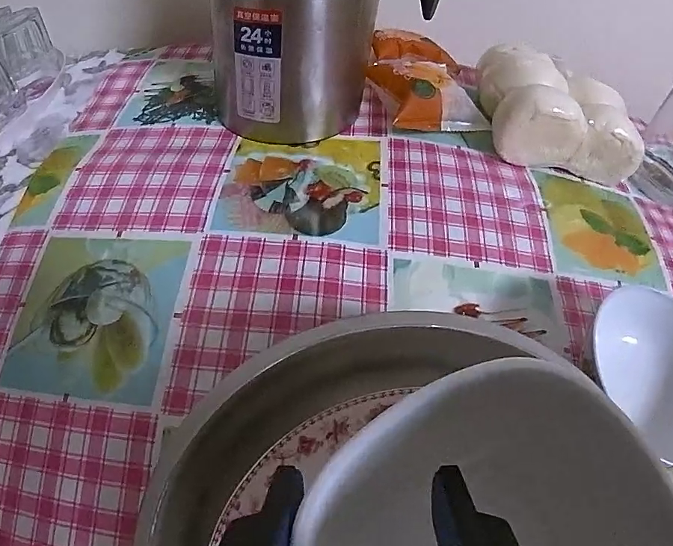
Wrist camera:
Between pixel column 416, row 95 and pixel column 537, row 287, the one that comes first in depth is pixel column 537, row 287.
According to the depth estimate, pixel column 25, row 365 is 23.2 cm from the camera.
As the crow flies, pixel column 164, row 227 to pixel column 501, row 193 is 25.1 cm.
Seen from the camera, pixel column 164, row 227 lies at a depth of 29.9 cm.
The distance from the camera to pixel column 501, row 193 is 34.3 cm.
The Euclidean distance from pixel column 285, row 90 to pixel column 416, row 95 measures 10.6 cm.
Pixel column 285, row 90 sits 32.1 cm from the camera.
